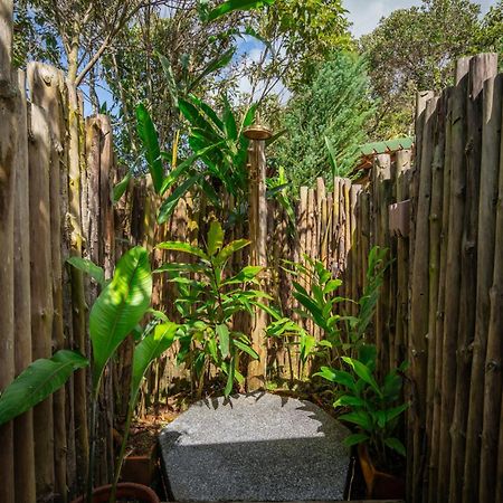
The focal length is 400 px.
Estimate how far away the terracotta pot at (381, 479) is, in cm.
185.0
